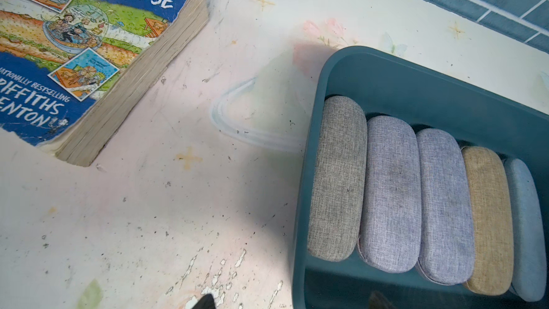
- Work out how much the end effector should move sideways and vertically to point at the dark teal storage box seen at [436, 107]. Measure in cm. Return JSON. Use signs: + is right and up.
- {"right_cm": 16.4, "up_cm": 4.5}
- how much further does the gripper need to advance to be level with the dark teal storage box seen at [436, 107]
Measure in cm. Return JSON.
- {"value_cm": 18.3}
